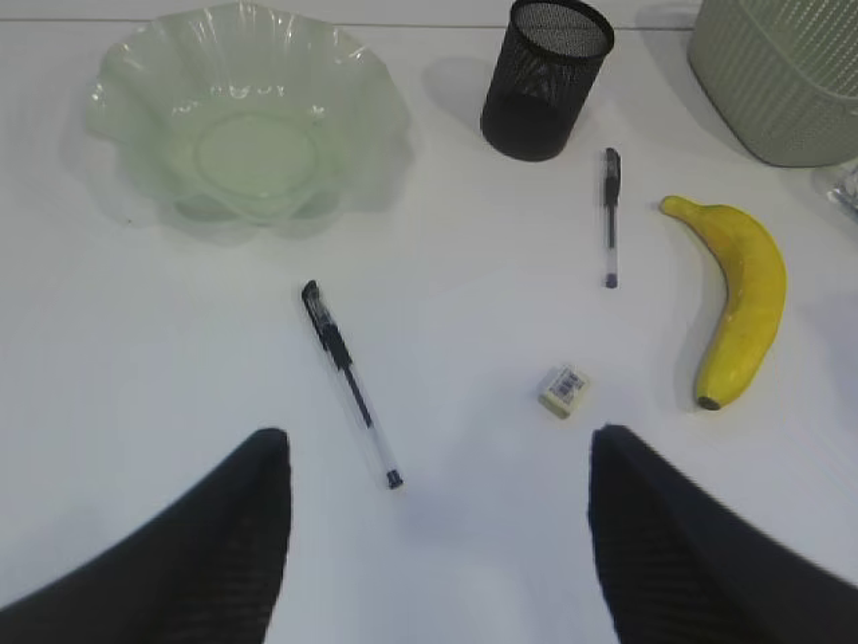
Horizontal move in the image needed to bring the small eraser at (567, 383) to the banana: right.
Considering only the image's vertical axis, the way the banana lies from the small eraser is up.
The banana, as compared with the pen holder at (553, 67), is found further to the right in the image.
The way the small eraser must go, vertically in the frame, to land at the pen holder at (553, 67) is up.
